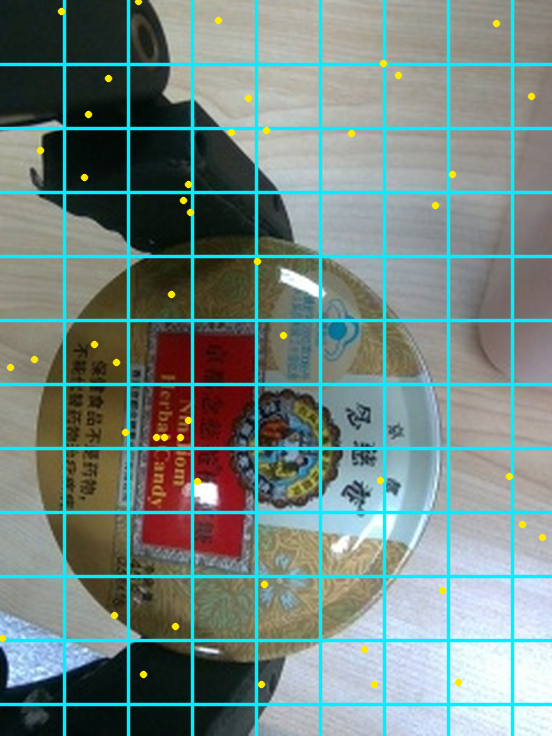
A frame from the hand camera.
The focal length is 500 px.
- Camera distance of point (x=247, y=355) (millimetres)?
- 81 mm.
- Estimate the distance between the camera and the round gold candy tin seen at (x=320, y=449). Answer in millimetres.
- 76 mm.
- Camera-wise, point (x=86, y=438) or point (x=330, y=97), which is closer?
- Point (x=86, y=438).
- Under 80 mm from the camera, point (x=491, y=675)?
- No.
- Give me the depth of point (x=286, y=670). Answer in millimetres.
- 187 mm.
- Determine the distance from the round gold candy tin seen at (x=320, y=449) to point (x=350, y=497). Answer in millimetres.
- 8 mm.
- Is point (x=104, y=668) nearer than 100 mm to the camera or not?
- Yes.
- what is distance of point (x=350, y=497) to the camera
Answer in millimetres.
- 75 mm.
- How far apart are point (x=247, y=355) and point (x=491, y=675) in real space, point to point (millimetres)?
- 168 mm.
